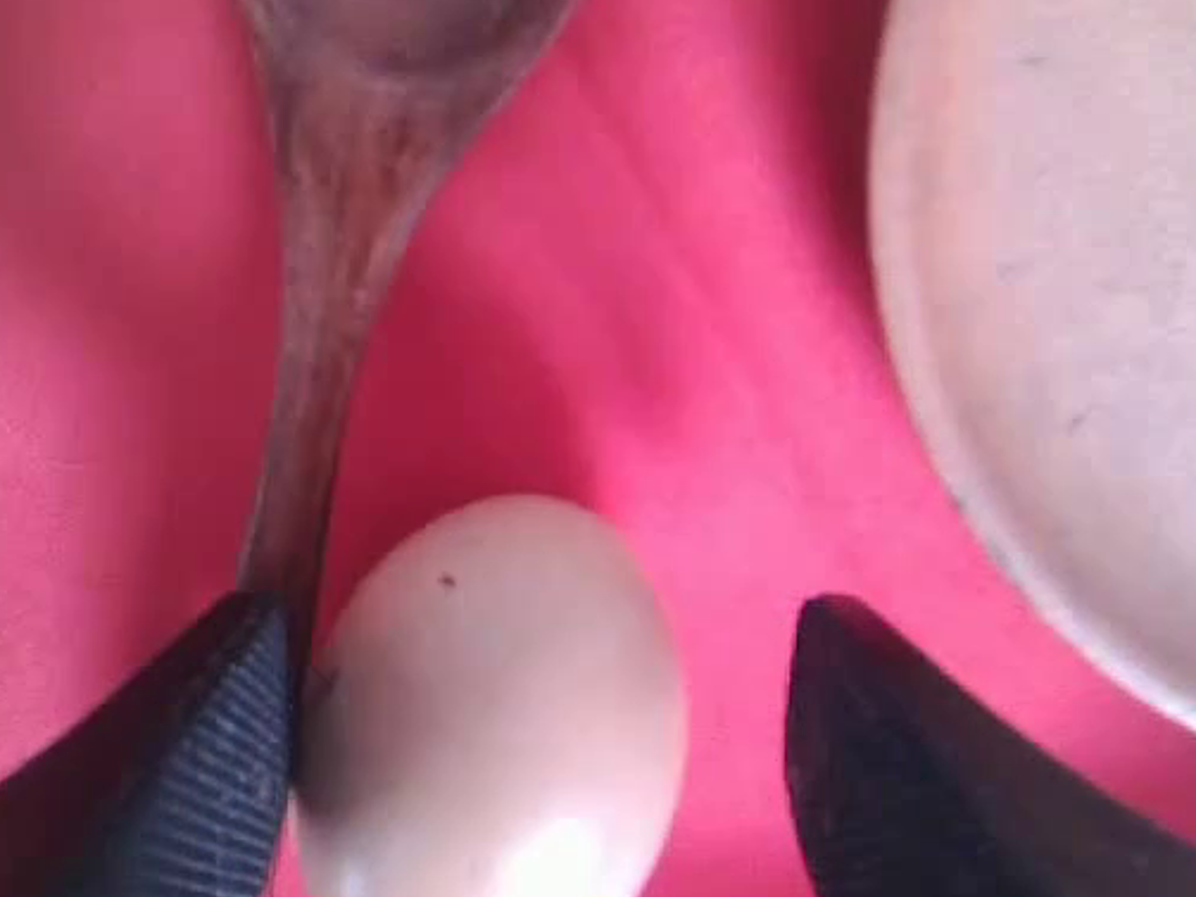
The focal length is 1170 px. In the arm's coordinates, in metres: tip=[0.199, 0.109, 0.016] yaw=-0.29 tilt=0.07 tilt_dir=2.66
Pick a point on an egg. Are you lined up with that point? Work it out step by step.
Egg: at (495, 743)
Where the gripper would land: (529, 664)
Offset right in the image ≈ -0.002 m
Offset up in the image ≈ 0.000 m
Image right, in the arm's axes = (cos(yaw), sin(yaw)) = (cos(-0.29), sin(-0.29)) = (0.958, -0.286)
Image up, in the arm's axes = (-sin(yaw), cos(yaw)) = (0.286, 0.958)
Move = offset right * image right + offset up * image up = -0.002 * (0.958, -0.286) + 0.000 * (0.286, 0.958) = (-0.002, 0.001) m
Target = tip + move = (0.199, 0.109) + (-0.002, 0.001) = (0.197, 0.110) m
Length of the move = sqrt((-0.002)^2 + 0.001^2) = 0.002 m
Lined up (within 0.02 m)? 0.002 < 0.02, so yes
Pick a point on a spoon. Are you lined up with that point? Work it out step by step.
Spoon: at (353, 186)
Where the gripper would land: (529, 664)
Offset right in the image ≈ -0.021 m
Offset up in the image ≈ 0.045 m
Image right, in the arm's axes = (cos(yaw), sin(yaw)) = (cos(-0.29), sin(-0.29)) = (0.958, -0.286)
Image up, in the arm's axes = (-sin(yaw), cos(yaw)) = (0.286, 0.958)
Move = offset right * image right + offset up * image up = -0.021 * (0.958, -0.286) + 0.045 * (0.286, 0.958) = (-0.007, 0.049) m
Target = tip + move = (0.199, 0.109) + (-0.007, 0.049) = (0.192, 0.158) m
Length of the move = sqrt((-0.007)^2 + 0.049^2) = 0.049 m
Lined up (within 0.02 m)? 0.049 >= 0.02, so no
